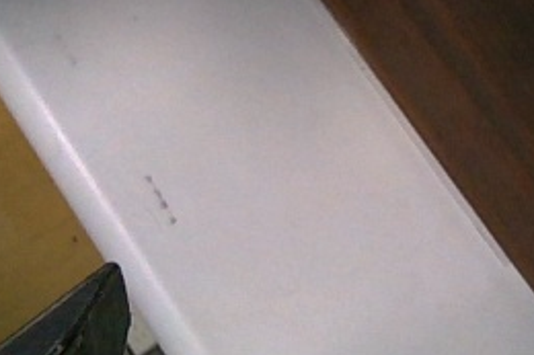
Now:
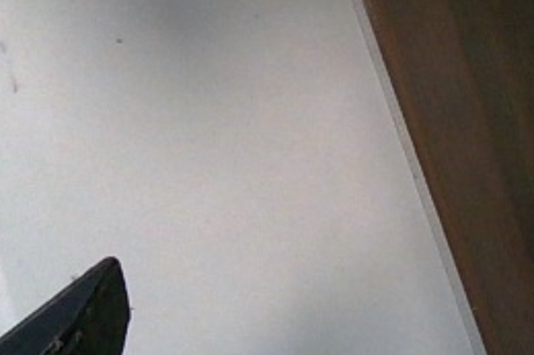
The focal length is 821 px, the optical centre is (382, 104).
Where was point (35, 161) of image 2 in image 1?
[99, 107]
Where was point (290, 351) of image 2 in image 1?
[310, 201]
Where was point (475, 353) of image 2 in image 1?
[441, 180]
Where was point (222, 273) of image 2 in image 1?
[248, 157]
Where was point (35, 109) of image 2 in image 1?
[90, 74]
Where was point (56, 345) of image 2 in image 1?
on the gripper
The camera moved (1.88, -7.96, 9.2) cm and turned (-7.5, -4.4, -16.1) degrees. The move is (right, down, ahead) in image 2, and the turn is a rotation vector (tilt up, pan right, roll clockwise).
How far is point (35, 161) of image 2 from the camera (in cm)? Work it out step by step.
Same point in image 1: (99, 107)
Lens distortion: small
Corrected for the turn = (99, 107) rotated by (7.5, 4.4, 16.1) degrees = (189, -68)
Shift in y = -68 - 161 = -229 px
Pixels from centre = -68 - 104 = -172 px
Depth = (focal length * move down - pixels from centre * move ahead) / shift = (821 * (-7.96) - (-172) * 9.2) / (-229) = (-6535.16 - (-1582.4)) / (-229) = -4952.76 / (-229) = 21.6 cm
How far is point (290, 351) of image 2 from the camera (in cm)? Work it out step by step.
Same point in image 1: (310, 201)
Lens distortion: small
Corrected for the turn = (310, 201) rotated by (7.5, 4.4, 16.1) degrees = (364, 80)
Shift in y = 80 - 351 = -271 px
Pixels from centre = 80 - 104 = -24 px
Depth = (focal length * move down - pixels from centre * move ahead) / shift = (821 * (-7.96) - (-24) * 9.2) / (-271) = (-6535.16 - (-220.8)) / (-271) = -6314.36 / (-271) = 23.3 cm
